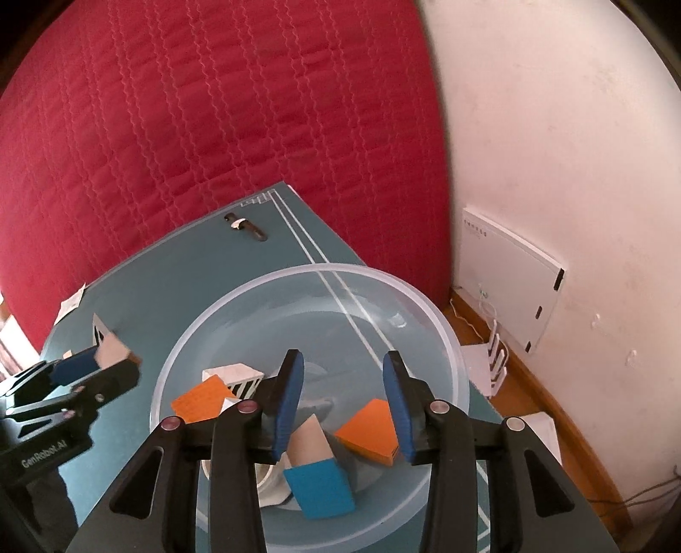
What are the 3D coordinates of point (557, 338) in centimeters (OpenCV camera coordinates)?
(60.1, 13.7, 54.2)

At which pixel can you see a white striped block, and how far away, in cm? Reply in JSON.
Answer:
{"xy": [239, 375], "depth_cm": 18.8}

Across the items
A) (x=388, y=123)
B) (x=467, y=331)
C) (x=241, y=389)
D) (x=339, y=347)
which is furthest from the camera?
(x=467, y=331)

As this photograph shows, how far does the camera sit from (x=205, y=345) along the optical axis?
211mm

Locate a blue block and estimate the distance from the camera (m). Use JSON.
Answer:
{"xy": [319, 490], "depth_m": 0.113}

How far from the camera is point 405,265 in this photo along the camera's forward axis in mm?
860

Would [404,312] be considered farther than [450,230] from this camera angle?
No

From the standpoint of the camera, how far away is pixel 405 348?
0.632 feet

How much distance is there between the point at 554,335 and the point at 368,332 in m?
0.673

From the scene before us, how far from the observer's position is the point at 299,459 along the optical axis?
124mm

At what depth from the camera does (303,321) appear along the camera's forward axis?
23.7 cm

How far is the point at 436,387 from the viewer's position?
158mm

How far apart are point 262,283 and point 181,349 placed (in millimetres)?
97

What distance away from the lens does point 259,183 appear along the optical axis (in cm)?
57.5

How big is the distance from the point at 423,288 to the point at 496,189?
0.466 metres

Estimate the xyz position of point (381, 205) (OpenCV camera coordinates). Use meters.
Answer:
(0.114, -0.237, 0.715)

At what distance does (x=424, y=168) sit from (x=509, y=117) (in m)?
0.311

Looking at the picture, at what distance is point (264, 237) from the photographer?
374 millimetres

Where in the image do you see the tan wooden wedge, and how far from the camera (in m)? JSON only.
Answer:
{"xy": [308, 442], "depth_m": 0.130}

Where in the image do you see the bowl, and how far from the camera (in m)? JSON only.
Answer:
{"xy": [323, 273], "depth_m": 0.235}

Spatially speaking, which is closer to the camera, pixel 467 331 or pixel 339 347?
pixel 339 347
